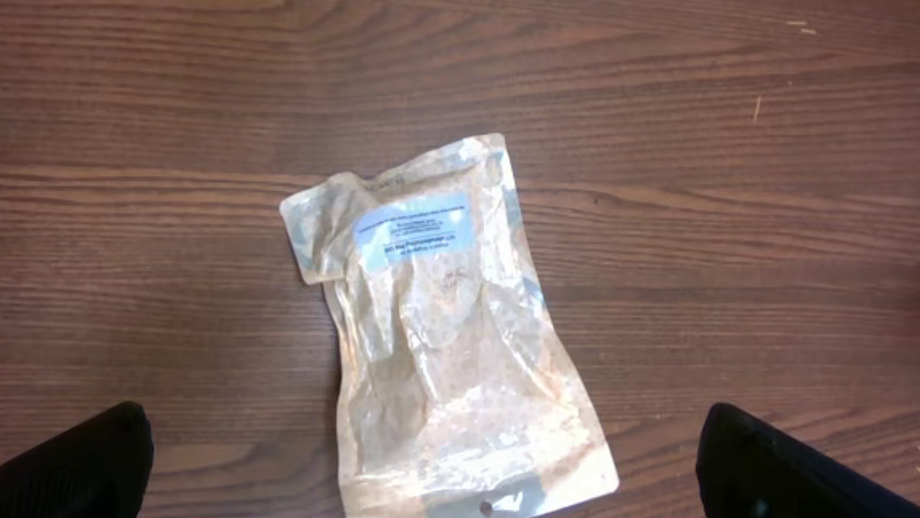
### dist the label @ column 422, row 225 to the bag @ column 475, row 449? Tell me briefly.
Best guess: 5.2 inches.

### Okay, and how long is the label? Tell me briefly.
It's about 2.9 inches long.

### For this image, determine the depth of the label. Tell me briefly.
Looks like 12.1 inches.

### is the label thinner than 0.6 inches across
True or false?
false

